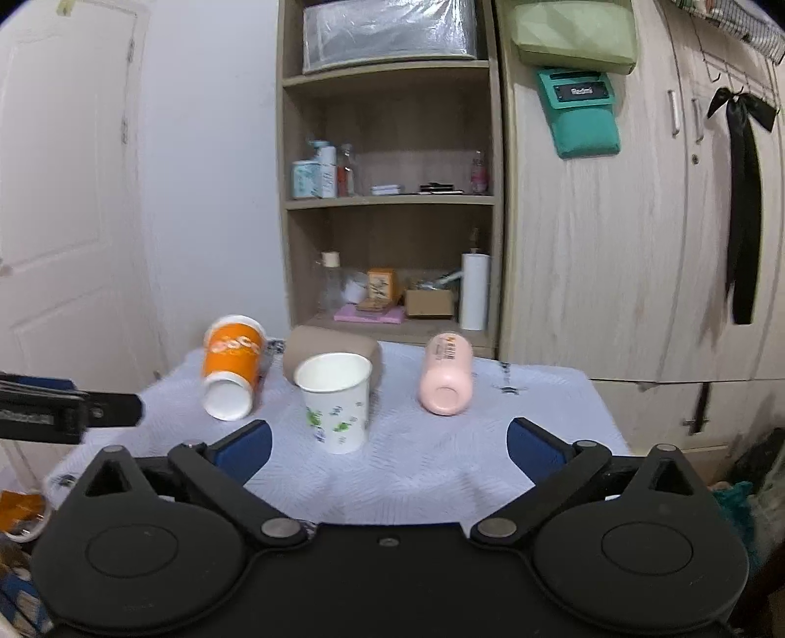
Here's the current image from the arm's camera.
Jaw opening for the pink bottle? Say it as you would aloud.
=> Five centimetres.
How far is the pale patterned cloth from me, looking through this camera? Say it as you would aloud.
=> Thirty-two centimetres.
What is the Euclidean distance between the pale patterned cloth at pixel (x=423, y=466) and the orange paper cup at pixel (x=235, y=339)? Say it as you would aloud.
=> Twenty-seven centimetres.
